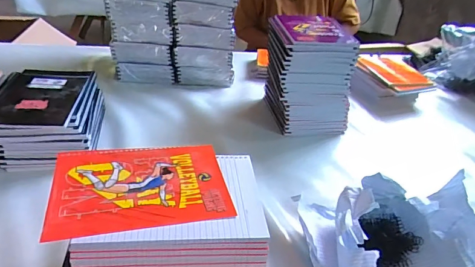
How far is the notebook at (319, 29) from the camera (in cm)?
88.3
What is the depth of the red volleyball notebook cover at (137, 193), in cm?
43.6
